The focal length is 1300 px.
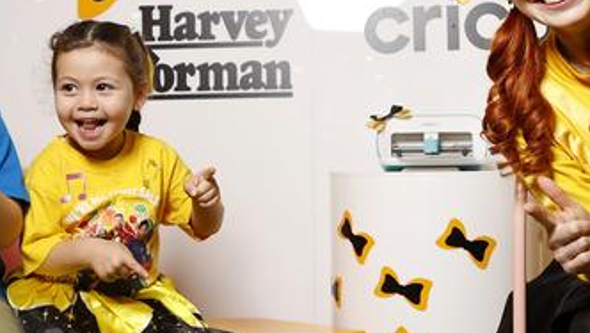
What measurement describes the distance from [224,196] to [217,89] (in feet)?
0.75

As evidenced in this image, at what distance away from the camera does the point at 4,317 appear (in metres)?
1.96

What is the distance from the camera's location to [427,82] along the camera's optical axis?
107 inches

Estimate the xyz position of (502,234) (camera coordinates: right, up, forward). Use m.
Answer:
(0.36, -0.12, 2.31)

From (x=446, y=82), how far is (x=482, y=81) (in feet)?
0.24

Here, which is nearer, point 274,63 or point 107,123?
point 107,123

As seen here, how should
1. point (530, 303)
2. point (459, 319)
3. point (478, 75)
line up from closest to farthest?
point (530, 303)
point (459, 319)
point (478, 75)

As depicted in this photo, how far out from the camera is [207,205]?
2050 millimetres

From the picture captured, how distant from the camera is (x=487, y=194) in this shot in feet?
7.52

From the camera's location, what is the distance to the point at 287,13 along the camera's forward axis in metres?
2.77

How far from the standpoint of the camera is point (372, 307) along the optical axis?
7.67ft

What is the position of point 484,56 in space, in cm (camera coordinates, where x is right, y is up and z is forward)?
(39, 23, 270)

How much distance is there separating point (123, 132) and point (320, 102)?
27.2 inches

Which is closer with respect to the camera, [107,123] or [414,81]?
[107,123]

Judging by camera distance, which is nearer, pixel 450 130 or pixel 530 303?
pixel 530 303

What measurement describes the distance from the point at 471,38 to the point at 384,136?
0.89 feet

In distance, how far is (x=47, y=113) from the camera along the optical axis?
9.24 feet

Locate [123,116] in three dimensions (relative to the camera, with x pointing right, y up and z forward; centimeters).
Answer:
(-27, 8, 207)

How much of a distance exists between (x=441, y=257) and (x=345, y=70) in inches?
23.6

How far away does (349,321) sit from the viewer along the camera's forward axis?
2.39 m

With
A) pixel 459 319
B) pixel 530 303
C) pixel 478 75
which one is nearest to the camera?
pixel 530 303

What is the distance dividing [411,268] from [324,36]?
2.15 ft

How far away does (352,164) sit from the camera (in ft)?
8.97
